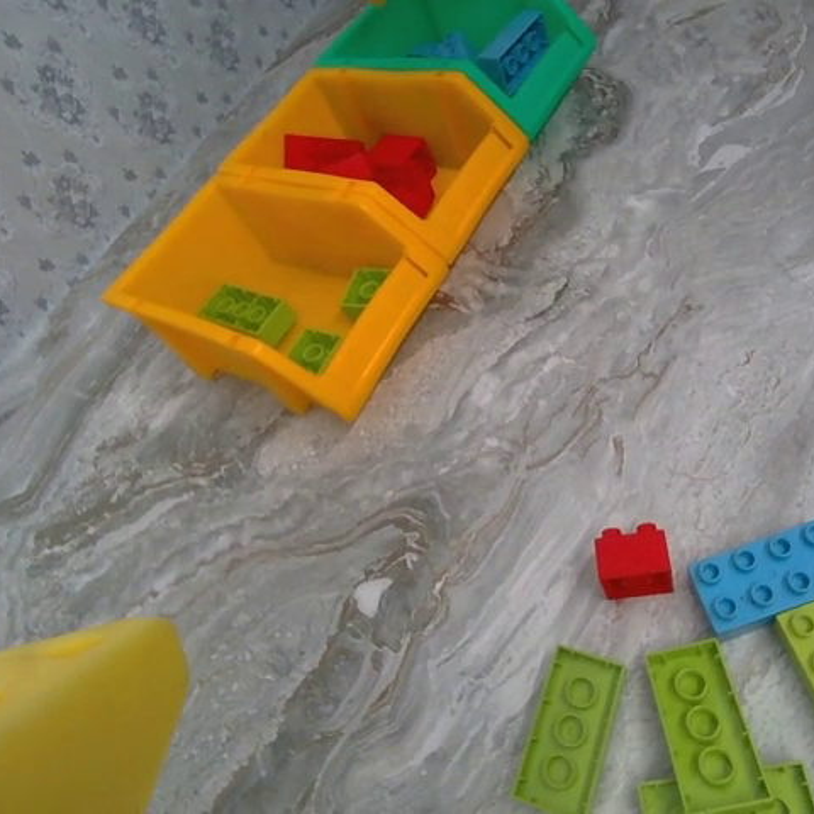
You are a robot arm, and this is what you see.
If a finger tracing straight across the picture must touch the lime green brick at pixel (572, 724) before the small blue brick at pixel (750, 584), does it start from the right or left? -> left
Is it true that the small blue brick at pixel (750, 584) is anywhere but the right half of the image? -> no
